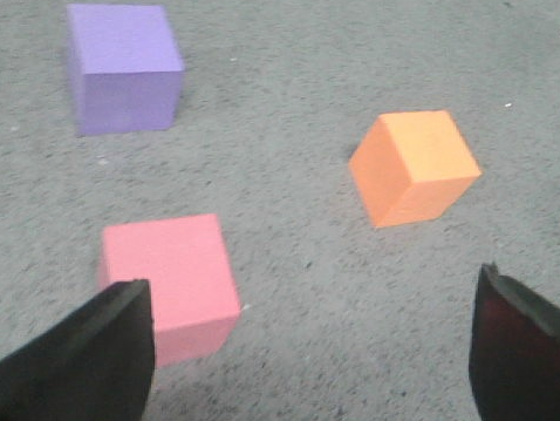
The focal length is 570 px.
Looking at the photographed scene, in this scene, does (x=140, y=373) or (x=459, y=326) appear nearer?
(x=140, y=373)

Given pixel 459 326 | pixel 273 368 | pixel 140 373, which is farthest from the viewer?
pixel 459 326

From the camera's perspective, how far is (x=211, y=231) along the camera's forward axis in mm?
314

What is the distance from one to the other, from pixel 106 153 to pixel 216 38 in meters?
0.154

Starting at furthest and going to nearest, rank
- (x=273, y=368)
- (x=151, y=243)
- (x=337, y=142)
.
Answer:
(x=337, y=142) → (x=273, y=368) → (x=151, y=243)

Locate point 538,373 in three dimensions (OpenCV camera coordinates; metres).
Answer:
(0.040, 0.025, 0.088)

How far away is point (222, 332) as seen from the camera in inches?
12.12

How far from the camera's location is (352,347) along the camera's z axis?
36.5 centimetres

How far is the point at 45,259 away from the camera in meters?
0.340

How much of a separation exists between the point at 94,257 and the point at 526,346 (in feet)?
0.975

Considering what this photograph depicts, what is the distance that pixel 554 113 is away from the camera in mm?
564

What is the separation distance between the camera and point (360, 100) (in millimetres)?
492

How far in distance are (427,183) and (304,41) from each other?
207 millimetres

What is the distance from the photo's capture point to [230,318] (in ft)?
0.960

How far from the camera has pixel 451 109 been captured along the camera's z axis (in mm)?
521

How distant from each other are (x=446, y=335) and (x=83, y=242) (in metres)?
0.241

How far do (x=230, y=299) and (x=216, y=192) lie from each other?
11.8cm

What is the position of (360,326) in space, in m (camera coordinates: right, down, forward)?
(0.052, 0.075, 0.374)

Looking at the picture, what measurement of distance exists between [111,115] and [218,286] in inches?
6.07

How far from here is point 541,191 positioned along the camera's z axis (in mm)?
494

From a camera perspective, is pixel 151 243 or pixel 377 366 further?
pixel 377 366

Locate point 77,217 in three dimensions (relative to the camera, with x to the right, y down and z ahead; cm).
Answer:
(-12.3, 0.4, 36.0)

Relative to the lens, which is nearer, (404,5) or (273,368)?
(273,368)
